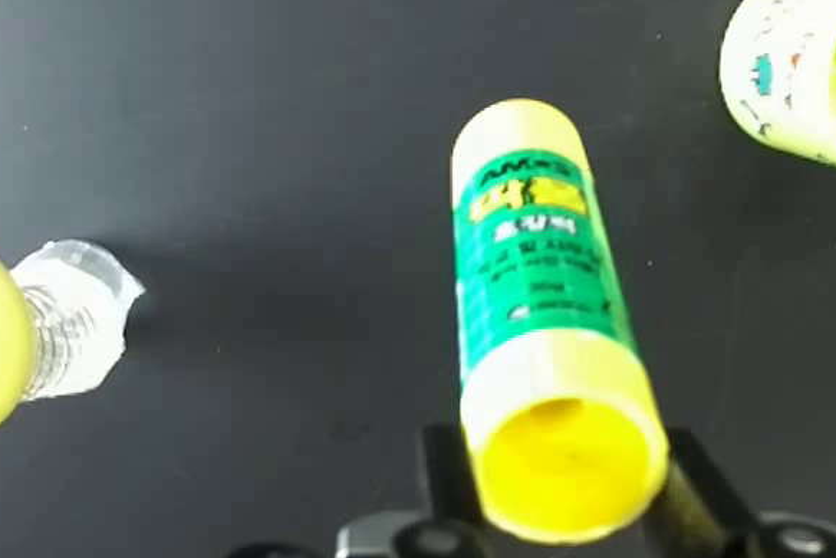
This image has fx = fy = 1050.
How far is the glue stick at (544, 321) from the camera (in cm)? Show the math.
Actual size ~ 2.7 cm
Opposite edges: (460, 345), (622, 299)
Apparent size = sqrt((622 - 460)**2 + (345 - 299)**2) = 168 px
Depth = focal length * actual size / apparent size = 1050 * 2.7 / 168 = 16.9 cm
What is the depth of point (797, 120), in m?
0.43
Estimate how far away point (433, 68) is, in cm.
47.2
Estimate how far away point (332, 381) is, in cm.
51.9
